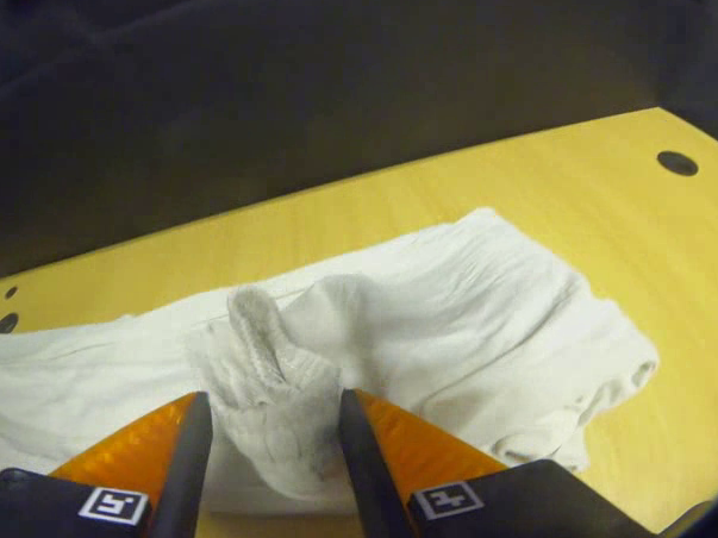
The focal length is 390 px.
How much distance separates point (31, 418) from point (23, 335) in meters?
0.128

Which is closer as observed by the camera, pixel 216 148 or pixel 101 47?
pixel 101 47

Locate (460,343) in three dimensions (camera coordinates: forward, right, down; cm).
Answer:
(20.0, 5.6, 4.6)

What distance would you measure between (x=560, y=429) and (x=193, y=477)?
15.5 cm

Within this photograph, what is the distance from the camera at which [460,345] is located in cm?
19.9

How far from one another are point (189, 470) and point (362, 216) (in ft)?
0.918

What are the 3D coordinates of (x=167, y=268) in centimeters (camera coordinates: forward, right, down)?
(32.5, -17.8, 0.2)

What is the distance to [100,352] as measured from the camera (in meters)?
0.243

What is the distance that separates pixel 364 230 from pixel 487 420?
0.204m

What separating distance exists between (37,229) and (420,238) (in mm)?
425

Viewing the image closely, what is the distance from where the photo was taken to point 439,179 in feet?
1.163

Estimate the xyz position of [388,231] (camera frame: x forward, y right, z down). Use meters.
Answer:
(0.311, 0.025, -0.034)

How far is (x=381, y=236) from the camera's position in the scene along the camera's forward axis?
0.309 meters

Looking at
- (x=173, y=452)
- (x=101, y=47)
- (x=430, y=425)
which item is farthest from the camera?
(x=101, y=47)

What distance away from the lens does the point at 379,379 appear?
0.638 ft

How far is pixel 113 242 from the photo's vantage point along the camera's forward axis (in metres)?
0.379

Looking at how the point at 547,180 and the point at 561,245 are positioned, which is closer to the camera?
the point at 561,245

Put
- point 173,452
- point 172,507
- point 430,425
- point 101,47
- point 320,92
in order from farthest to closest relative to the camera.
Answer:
1. point 320,92
2. point 101,47
3. point 430,425
4. point 173,452
5. point 172,507

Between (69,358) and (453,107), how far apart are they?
43.5cm

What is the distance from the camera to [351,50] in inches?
10.52

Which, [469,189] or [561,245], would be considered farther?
[469,189]

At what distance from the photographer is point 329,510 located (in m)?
0.143

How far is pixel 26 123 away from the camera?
0.742 ft
